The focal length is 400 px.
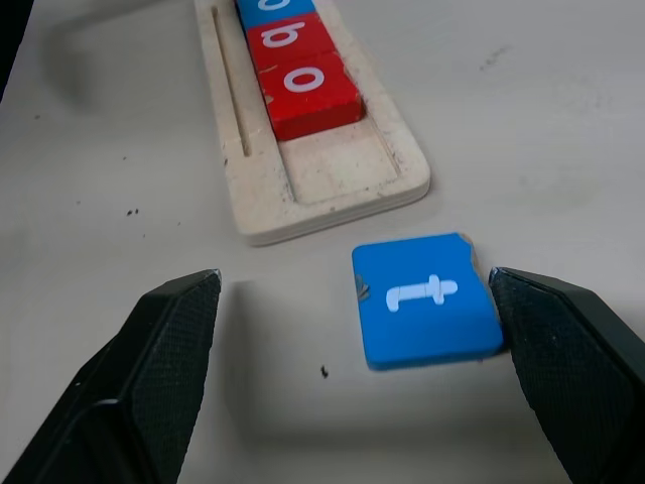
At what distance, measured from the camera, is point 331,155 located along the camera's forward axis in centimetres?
13.0

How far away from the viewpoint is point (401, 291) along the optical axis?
3.82 inches

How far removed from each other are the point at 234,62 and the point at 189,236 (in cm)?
8.1

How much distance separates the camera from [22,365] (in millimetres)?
104

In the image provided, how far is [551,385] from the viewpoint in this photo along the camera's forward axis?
0.074 meters

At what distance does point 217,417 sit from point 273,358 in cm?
1.8

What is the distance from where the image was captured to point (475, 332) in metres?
0.091

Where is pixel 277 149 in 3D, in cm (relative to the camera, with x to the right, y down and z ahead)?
(-1.3, -3.0, 13.0)

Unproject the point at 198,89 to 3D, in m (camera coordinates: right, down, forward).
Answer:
(-0.048, -0.061, 0.160)

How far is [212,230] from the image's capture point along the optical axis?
0.121 meters

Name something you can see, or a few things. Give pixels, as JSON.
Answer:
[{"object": "blue block", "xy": [272, 11]}]

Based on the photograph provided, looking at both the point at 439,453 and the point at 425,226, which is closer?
the point at 439,453

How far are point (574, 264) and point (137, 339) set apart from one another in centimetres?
10.2

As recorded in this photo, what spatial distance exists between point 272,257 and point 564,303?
0.071 metres

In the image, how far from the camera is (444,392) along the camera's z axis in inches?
3.48

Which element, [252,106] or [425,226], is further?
[252,106]

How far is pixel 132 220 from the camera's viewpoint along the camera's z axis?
0.127 meters

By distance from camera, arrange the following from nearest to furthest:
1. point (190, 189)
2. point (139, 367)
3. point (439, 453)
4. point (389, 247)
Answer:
point (139, 367)
point (439, 453)
point (389, 247)
point (190, 189)
